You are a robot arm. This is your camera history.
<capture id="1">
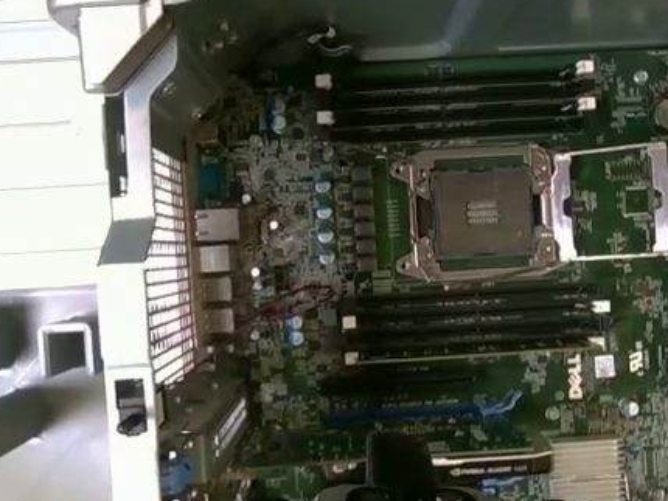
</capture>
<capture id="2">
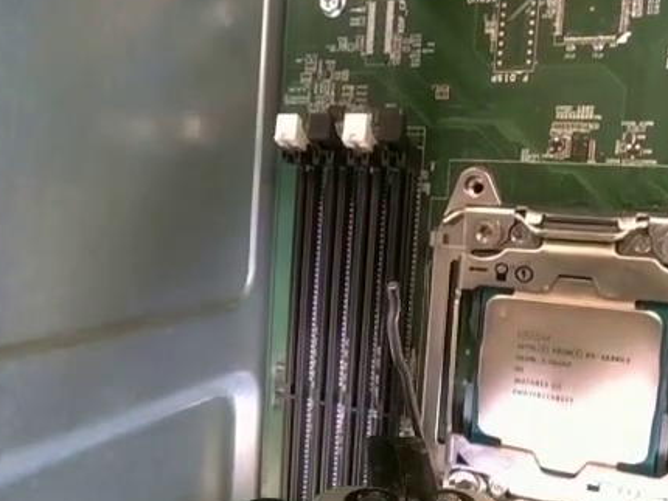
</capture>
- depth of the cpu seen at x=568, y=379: 14.9 centimetres
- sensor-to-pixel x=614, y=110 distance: 15.0 centimetres
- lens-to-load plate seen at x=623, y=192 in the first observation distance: 35.5 centimetres
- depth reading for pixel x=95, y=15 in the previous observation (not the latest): 21.3 centimetres
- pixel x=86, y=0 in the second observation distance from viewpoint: 12.6 centimetres
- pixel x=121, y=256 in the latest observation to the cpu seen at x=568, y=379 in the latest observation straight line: 11.0 centimetres
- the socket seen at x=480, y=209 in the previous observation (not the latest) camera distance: 35.4 centimetres
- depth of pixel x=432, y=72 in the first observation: 35.7 centimetres
